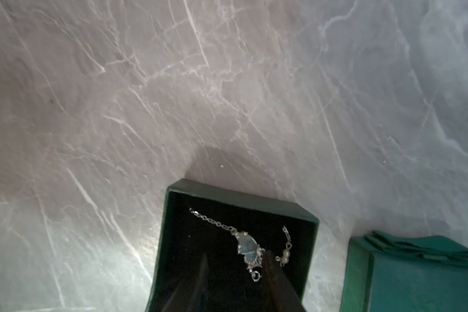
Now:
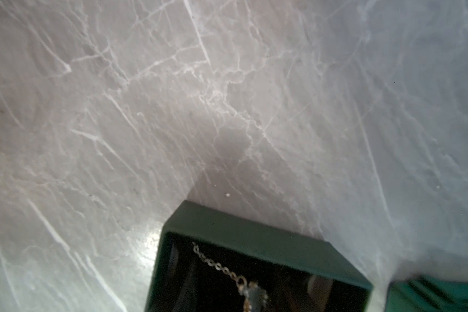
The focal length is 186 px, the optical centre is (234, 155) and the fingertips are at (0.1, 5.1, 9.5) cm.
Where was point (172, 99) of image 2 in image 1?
[180, 93]
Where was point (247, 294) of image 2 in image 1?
[238, 238]
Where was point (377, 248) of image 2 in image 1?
[339, 210]
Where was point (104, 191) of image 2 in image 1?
[126, 163]
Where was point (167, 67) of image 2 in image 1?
[177, 69]
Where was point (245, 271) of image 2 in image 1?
[234, 224]
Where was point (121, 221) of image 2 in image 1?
[139, 186]
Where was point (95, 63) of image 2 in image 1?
[123, 66]
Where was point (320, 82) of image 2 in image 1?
[291, 81]
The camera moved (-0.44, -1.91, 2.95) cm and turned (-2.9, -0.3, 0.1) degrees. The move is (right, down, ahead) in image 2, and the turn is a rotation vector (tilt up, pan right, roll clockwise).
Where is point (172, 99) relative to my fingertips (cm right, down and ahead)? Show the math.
Match in image 1: (180, 93)
Lens distortion: small
Without the rotation = (180, 93) rotated by (2.9, 0.3, -0.1) degrees = (180, 83)
Parallax in y = 83 - 99 = -16 px
Pixels from centre = 83 - 155 = -72 px
Depth = (focal length × move down - pixels from centre × move ahead) / parallax = (186 × (-1.91) - (-72) × 2.95) / (-16) = (-355.26 - (-212.4)) / (-16) = -142.86 / (-16) = 8.9 cm
Right of the camera ≈ -3.0 cm
Down from the camera ≈ -2.5 cm
Offset = (right, down, depth) - fingertips = (-3.0, -2.5, 8.9) - (0.1, 5.1, 9.5) = (-3.1, -7.6, -0.6) cm
Between the fingers? no
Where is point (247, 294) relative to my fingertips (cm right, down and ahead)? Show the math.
Match in image 1: (238, 238)
Lens distortion: small
Without the rotation = (238, 238) rotated by (2.9, 0.3, -0.1) degrees = (239, 227)
Parallax in y = 227 - 294 = -67 px
Pixels from centre = 227 - 155 = 72 px
Depth = (focal length × move down - pixels from centre × move ahead) / parallax = (186 × (-1.91) - 72 × 2.95) / (-67) = (-355.26 - 212.4) / (-67) = -567.66 / (-67) = 8.5 cm
Right of the camera ≈ 0.6 cm
Down from the camera ≈ 5.9 cm
Offset = (right, down, depth) - fingertips = (0.6, 5.9, 8.5) - (0.1, 5.1, 9.5) = (0.5, 0.8, -1.0) cm
Between the fingers? yes
